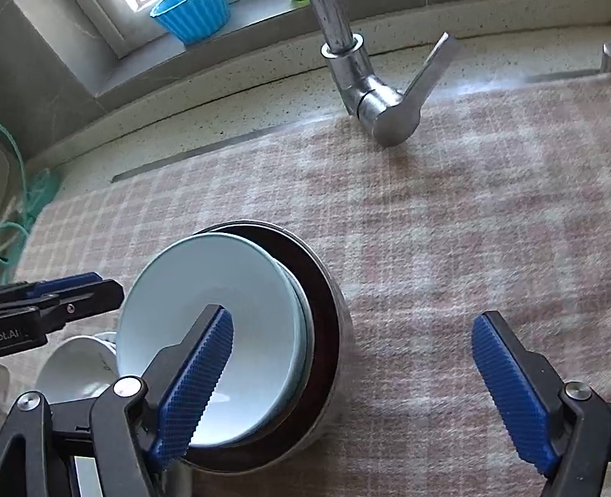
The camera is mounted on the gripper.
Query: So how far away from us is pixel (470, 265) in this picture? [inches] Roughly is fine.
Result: 9 inches.
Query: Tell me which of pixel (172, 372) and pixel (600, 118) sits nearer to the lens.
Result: Pixel (172, 372).
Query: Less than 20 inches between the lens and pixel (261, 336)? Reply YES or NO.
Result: YES.
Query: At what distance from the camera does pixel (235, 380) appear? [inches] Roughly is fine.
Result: 7 inches.
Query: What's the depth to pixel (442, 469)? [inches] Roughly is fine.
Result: 7 inches.
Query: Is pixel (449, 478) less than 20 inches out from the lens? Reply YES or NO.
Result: YES.
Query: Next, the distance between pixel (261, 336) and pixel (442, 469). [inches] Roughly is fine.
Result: 5 inches.
